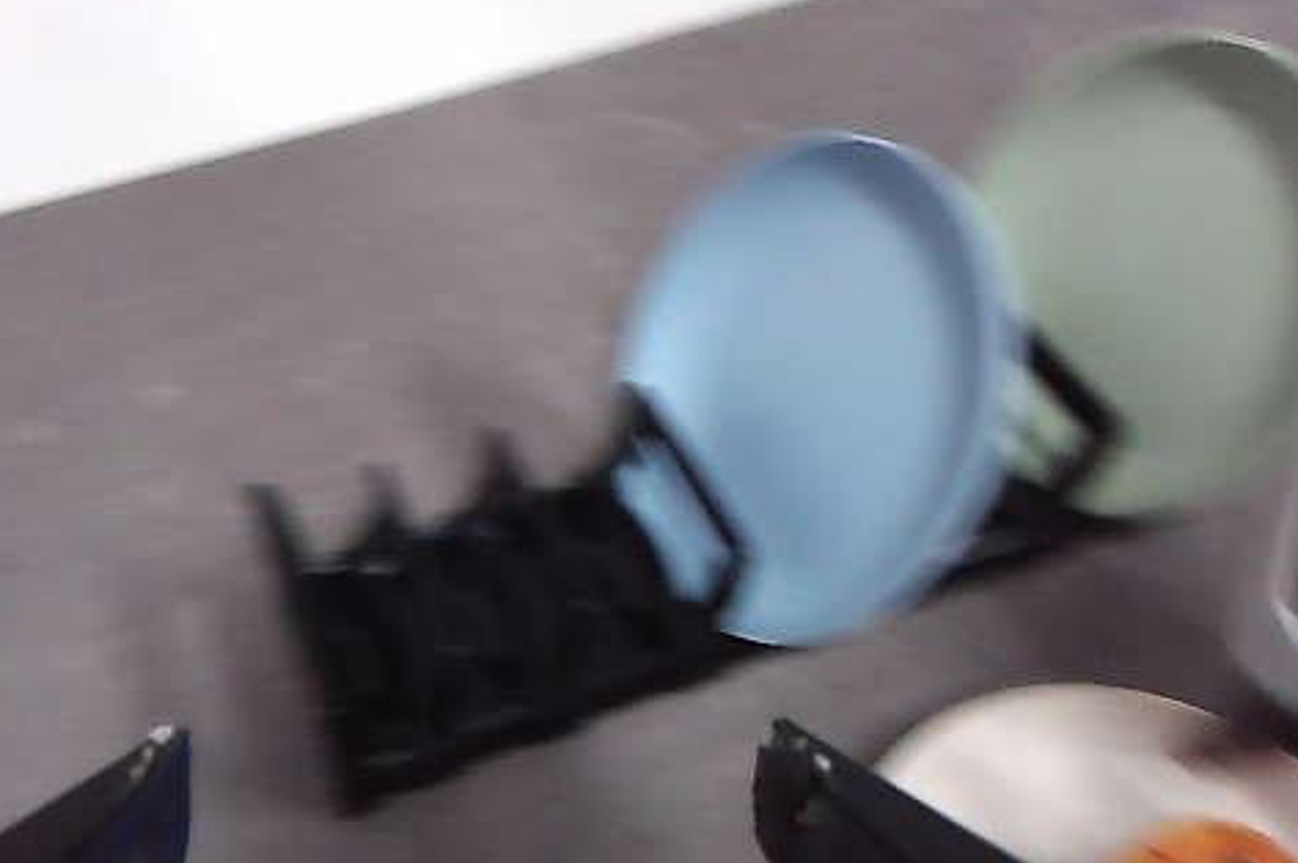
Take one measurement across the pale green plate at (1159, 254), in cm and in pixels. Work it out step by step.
Physical span ≈ 18.0 cm
Edge pixels: (1126, 48), (1255, 460)
Span in the image = √((1255 - 1126)² + (460 - 48)²) = 432 px
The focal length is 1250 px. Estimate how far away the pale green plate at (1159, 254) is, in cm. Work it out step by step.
Distance from the camera = focal length · physical span / span in the image = 1250 · 18.0 / 432 = 52.1 cm
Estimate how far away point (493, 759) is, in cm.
51.5
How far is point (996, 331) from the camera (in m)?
0.420
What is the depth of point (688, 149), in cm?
78.0
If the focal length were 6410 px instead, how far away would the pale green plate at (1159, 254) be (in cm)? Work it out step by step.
Distance from the camera = focal length · physical span / span in the image = 6410 · 18.0 / 432 = 267.1 cm
